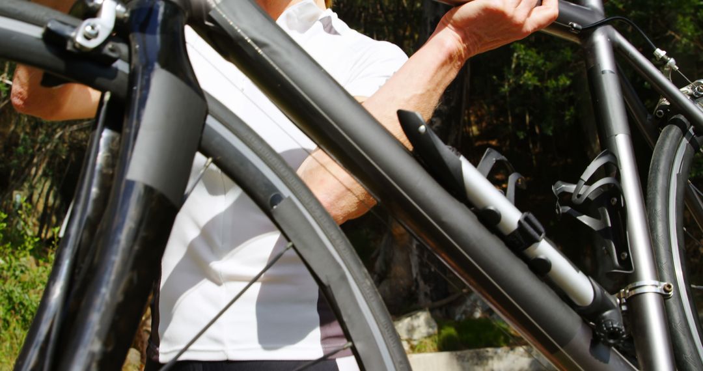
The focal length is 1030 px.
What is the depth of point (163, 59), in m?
1.000
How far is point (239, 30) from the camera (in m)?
1.084
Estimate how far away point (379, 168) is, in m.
1.116
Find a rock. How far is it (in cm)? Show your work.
Location: (416, 326)
Opposite edges: (396, 329), (436, 323)
Apparent span = sqrt((436 - 396)**2 + (329 - 323)**2) = 40 px
Physical span ~ 8.9 cm
Distance = focal length * physical span / apparent span = 1030 * 8.9 / 40 = 229.2 cm
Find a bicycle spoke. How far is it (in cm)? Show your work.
Location: (198, 178)
Opposite edges: (183, 202), (211, 157)
Apparent span = sqrt((211 - 183)**2 + (202 - 157)**2) = 53 px
Physical span ~ 5.5 cm
Distance = focal length * physical span / apparent span = 1030 * 5.5 / 53 = 106.9 cm
